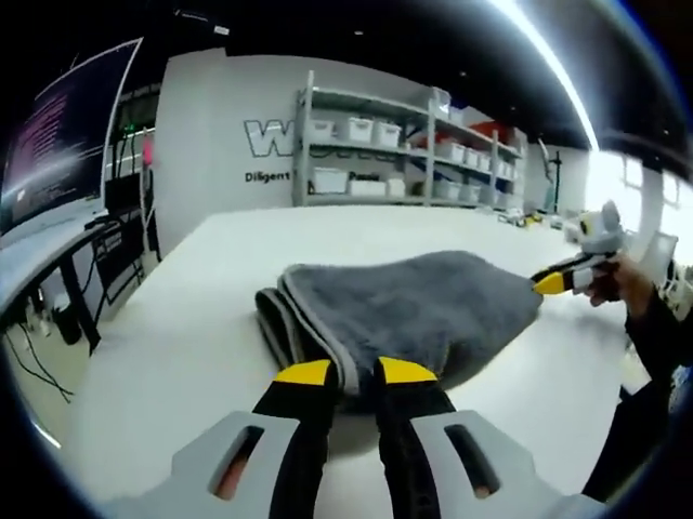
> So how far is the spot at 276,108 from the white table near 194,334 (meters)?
Approximately 2.82 m.
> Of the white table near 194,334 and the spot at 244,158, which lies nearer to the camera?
The white table near 194,334.
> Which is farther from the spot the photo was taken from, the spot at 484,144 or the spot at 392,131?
The spot at 484,144.
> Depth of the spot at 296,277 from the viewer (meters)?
Approximately 0.22 m.
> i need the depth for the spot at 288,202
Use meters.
Approximately 2.65 m.
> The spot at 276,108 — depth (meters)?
Approximately 2.19 m.
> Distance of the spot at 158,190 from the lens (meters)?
Approximately 1.77 m.
